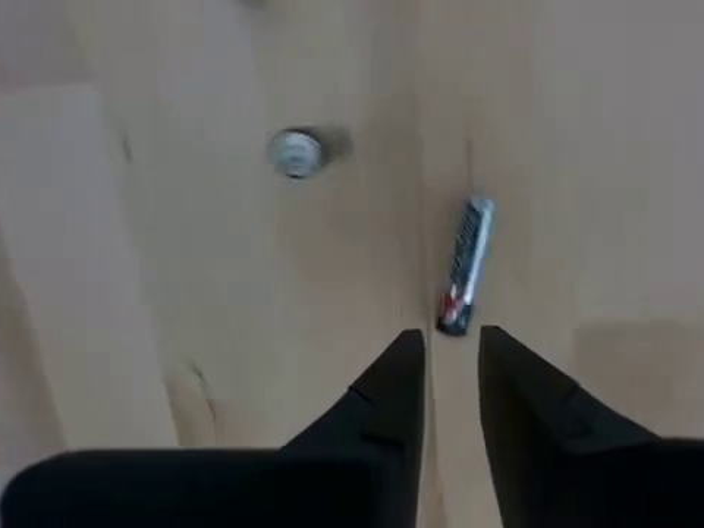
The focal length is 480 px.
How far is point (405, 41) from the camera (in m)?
0.128
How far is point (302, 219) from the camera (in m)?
0.143
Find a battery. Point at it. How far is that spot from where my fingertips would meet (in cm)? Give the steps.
Where the fingertips would meet: at (441, 349), depth ≈ 10.9 cm
Battery: at (474, 233), depth ≈ 14.0 cm
Forward = object depth - fingertip depth = 14.0 - 10.9 = 3.1 cm
Right of the fingertips ≈ 1.3 cm
Down from the fingertips ≈ -2.8 cm
Total distance = √(forward² + right² + down²) = √(3.1² + 1.3² + (-2.8)²) = 4.4 cm
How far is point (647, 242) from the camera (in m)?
0.142
